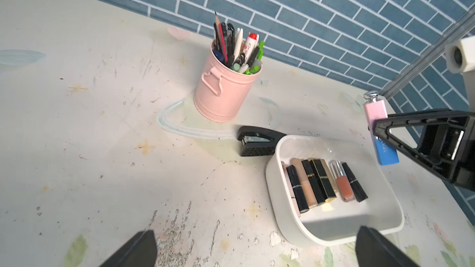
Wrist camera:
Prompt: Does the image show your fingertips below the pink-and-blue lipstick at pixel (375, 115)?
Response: Yes

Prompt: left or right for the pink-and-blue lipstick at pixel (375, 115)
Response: Right

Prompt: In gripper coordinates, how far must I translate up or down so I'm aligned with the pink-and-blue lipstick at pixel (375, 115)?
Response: 23 mm down

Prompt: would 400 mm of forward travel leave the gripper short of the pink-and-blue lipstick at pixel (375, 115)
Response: No

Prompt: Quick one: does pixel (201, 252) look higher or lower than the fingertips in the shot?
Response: Lower

